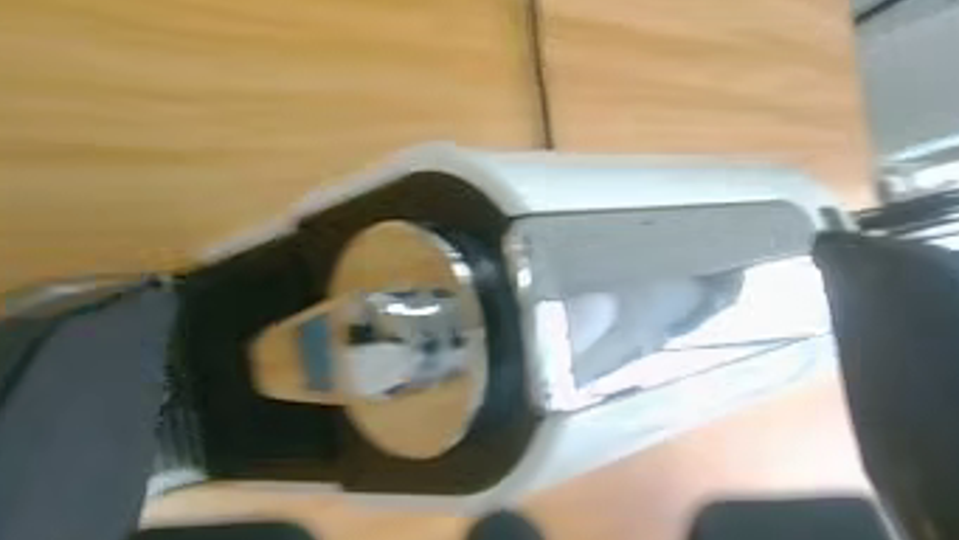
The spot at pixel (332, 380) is 16.3 cm above the table.
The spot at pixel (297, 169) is 0.0 cm above the table.
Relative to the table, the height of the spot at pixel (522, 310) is 20.9 cm.
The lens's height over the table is 34.1 cm.
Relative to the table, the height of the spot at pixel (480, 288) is 19.8 cm.
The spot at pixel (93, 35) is 0.0 cm above the table.
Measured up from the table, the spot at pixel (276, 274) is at 9.9 cm.
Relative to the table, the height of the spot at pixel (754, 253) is 22.0 cm.
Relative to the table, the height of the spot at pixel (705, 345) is 21.8 cm.
